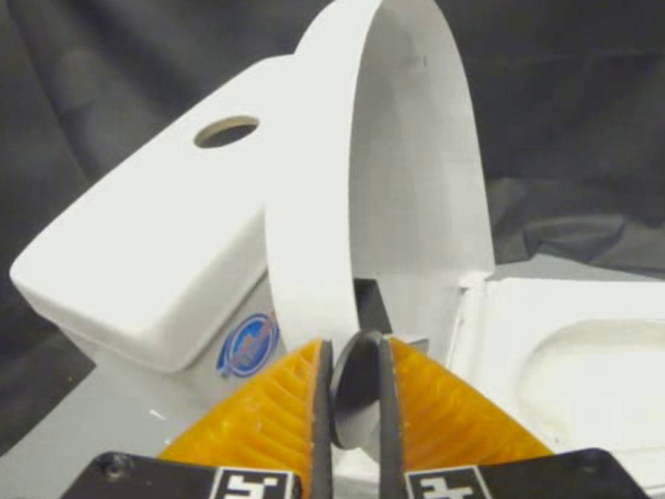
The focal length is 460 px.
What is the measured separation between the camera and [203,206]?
0.821ft

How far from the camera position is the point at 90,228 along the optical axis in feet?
0.83

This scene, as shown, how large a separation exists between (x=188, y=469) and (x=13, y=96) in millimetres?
1150

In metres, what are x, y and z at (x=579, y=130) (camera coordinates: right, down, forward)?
(0.570, -0.291, 0.917)

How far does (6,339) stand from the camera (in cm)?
93.7

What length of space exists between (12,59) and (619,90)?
141.4 cm

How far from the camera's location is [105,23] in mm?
808

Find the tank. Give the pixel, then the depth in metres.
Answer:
[148,243], 0.230 metres

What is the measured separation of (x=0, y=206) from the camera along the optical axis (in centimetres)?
89.0

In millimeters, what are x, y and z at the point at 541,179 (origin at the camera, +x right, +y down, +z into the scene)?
(524, -186, 1063)

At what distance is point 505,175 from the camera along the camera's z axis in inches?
42.25

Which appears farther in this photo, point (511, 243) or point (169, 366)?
point (511, 243)

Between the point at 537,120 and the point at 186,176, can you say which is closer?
the point at 186,176

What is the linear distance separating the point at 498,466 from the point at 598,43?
3.212 ft

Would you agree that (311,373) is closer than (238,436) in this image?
No

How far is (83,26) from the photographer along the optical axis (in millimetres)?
817

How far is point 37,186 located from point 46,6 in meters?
0.50

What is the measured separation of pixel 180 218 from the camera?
0.800 ft
